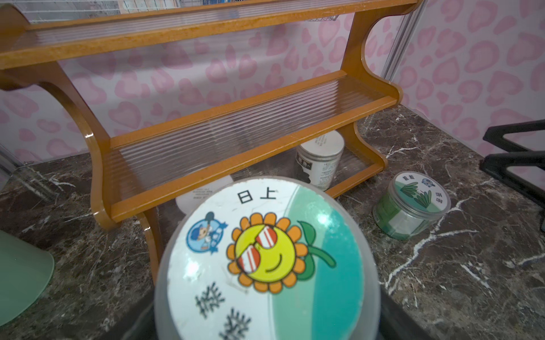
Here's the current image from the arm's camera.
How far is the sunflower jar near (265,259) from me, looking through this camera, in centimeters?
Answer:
Roughly 7 centimeters.
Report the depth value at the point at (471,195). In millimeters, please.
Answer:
Roughly 408 millimeters.
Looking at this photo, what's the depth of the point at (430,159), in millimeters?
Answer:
Roughly 477 millimeters.
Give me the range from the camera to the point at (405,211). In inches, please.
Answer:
Roughly 12 inches.
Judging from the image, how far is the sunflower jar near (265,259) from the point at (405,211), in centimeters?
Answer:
Roughly 32 centimeters.
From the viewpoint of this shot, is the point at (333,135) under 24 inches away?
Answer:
Yes.
